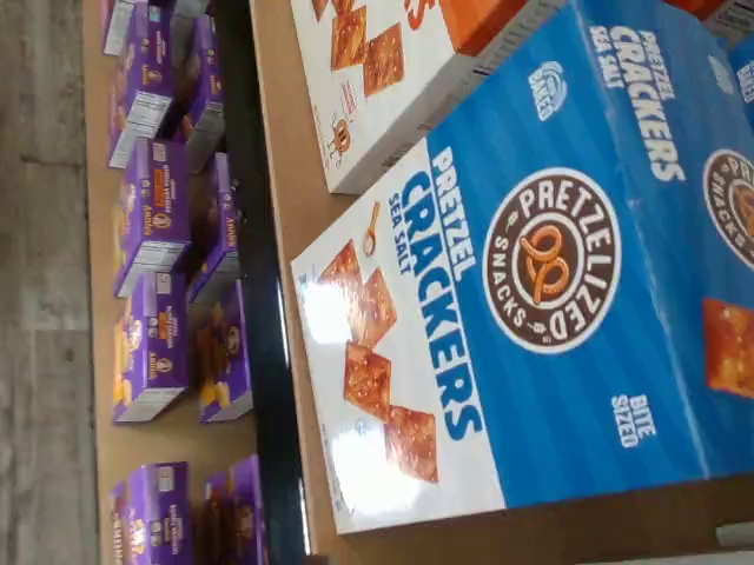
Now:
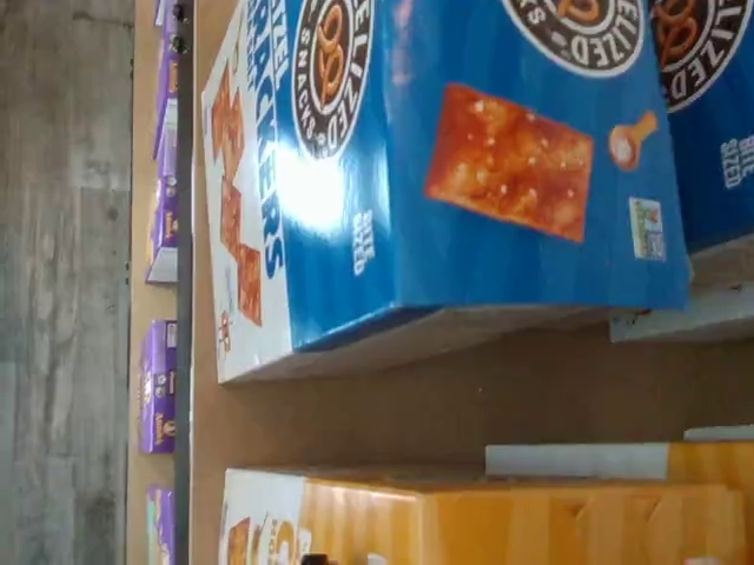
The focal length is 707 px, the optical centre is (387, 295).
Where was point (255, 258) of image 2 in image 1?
[423, 420]
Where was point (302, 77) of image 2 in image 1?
[499, 274]
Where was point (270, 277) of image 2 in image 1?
[455, 439]
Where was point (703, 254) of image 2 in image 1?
out of view
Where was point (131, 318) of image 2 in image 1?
[98, 462]
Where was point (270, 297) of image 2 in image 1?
[456, 457]
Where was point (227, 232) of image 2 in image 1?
[362, 393]
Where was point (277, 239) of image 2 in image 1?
[469, 406]
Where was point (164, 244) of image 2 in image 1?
[150, 385]
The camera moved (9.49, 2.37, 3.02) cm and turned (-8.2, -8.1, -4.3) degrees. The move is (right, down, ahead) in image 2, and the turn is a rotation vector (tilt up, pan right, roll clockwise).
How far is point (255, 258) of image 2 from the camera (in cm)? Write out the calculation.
Same point in image 1: (423, 420)
Lens distortion: small
Corrected for the turn = (423, 420) rotated by (8.2, 8.1, 4.3) degrees = (518, 325)
Parallax in x = 518 − 255 = 263 px
Pixels from centre = 518 − 387 = 131 px
Depth = (focal length × move right − pixels from centre × move ahead) / parallax = (707 × 9.49 − 131 × 3.02) / 263 = (6709.43 − 395.62) / 263 = 6313.81 / 263 = 24.0 cm
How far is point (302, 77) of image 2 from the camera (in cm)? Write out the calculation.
Same point in image 1: (499, 274)
Lens distortion: small
Corrected for the turn = (499, 274) rotated by (8.2, 8.1, 4.3) degrees = (612, 182)
Parallax in x = 612 − 302 = 310 px
Pixels from centre = 612 − 387 = 225 px
Depth = (focal length × move right − pixels from centre × move ahead) / parallax = (707 × 9.49 − 225 × 3.02) / 310 = (6709.43 − 679.5) / 310 = 6029.93 / 310 = 19.5 cm
